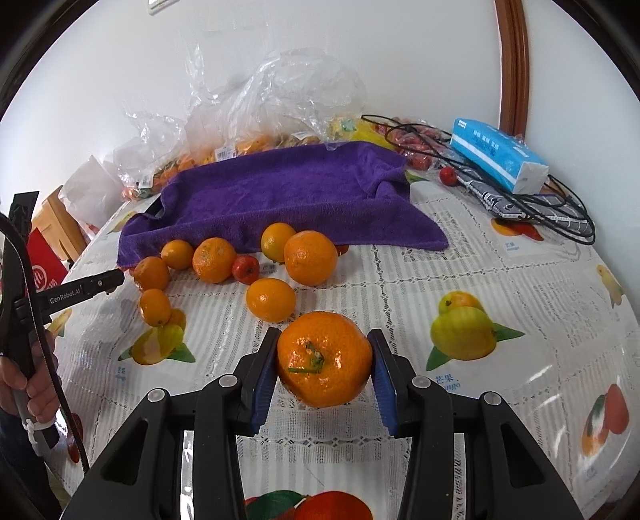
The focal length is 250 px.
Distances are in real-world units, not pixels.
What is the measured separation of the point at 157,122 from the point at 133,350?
386mm

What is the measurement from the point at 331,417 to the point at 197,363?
102mm

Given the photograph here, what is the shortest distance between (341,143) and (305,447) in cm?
38.1

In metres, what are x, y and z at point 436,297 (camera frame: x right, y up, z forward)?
(0.087, -0.019, 0.177)

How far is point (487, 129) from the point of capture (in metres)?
0.273

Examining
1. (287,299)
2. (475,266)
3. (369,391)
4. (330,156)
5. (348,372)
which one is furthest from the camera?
(330,156)

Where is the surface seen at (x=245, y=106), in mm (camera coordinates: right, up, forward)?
(-135, 284, 338)

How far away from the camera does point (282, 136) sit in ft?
1.367

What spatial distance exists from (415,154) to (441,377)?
12.89 inches

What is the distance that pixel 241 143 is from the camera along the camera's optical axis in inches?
16.03

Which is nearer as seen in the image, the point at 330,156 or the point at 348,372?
the point at 348,372

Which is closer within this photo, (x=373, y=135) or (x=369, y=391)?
(x=369, y=391)

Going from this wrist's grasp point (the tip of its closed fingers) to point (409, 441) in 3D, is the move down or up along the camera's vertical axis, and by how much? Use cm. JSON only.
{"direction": "down", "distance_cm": 5.7}

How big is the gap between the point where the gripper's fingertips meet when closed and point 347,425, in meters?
0.051

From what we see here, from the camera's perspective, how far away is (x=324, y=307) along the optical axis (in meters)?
0.183

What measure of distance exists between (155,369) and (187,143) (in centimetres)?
38.2

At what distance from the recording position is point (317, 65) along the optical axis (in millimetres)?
270

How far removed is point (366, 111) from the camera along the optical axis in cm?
45.8

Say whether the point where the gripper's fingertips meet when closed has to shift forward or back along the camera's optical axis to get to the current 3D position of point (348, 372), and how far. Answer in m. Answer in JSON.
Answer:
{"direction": "back", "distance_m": 0.042}

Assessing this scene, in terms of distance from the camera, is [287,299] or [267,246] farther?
[267,246]

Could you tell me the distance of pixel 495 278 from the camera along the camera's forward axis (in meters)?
0.180

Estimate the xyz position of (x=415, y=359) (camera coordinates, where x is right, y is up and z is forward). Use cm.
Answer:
(5.8, -5.6, 14.3)

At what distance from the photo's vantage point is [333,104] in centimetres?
33.0

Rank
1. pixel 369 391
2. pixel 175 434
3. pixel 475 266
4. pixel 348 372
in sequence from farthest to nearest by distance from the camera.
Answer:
1. pixel 475 266
2. pixel 369 391
3. pixel 348 372
4. pixel 175 434

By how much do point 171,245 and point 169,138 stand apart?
0.257 m

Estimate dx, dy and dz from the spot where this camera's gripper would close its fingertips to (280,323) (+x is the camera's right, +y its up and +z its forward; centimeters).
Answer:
(-3.3, -0.1, 4.6)

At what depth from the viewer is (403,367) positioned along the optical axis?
82mm
